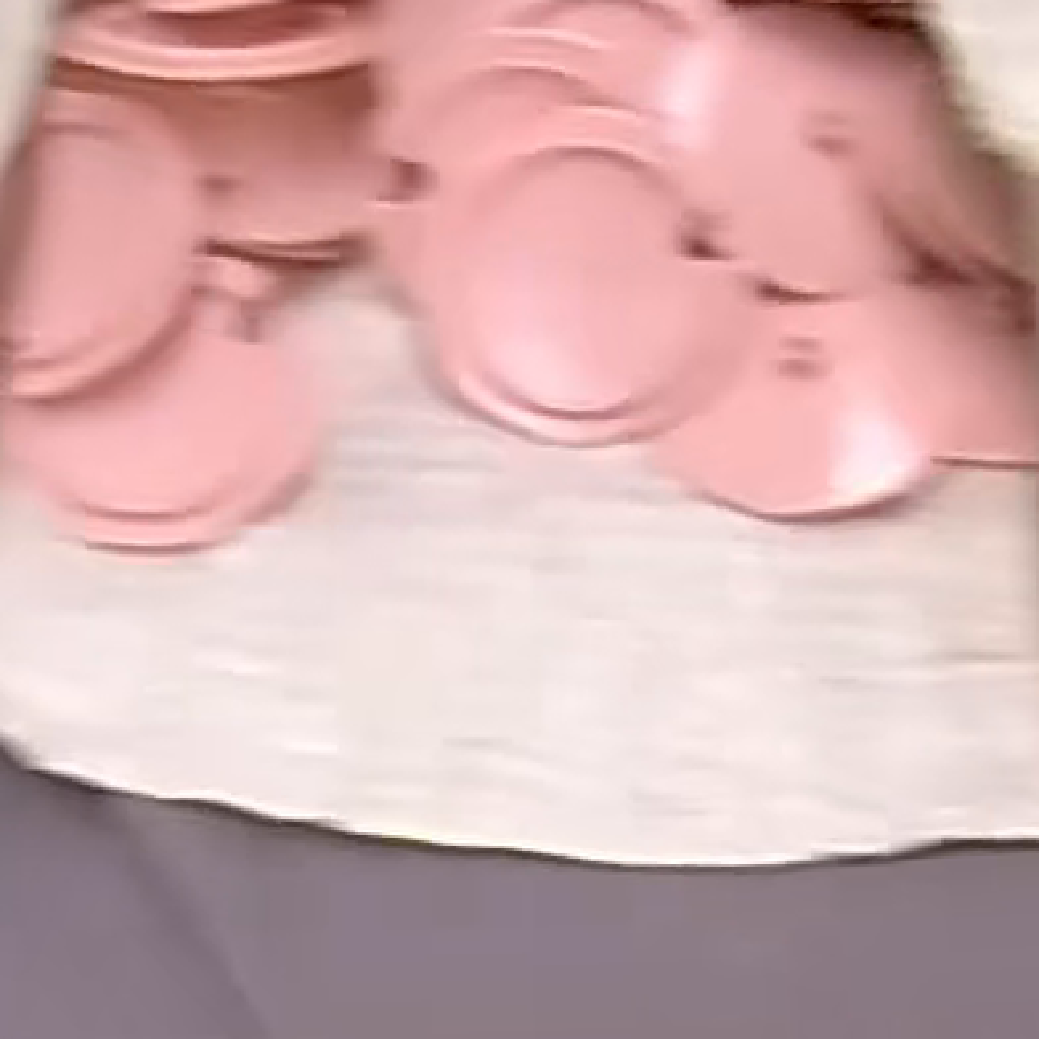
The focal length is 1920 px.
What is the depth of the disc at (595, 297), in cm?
46.4
